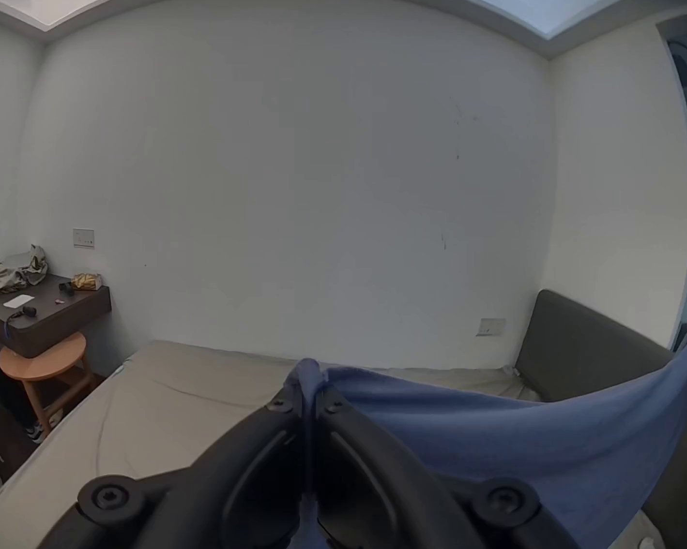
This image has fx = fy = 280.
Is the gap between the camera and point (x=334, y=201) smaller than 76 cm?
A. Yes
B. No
B
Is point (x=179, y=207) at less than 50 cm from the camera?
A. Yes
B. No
B
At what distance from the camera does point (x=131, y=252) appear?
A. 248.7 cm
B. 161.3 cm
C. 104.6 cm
C
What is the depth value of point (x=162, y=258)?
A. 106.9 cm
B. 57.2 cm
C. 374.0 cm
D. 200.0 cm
A
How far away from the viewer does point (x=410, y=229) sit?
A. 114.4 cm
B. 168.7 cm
A
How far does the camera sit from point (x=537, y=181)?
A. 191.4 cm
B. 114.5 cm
B
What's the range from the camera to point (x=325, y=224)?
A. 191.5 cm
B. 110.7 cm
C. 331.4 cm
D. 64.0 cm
B
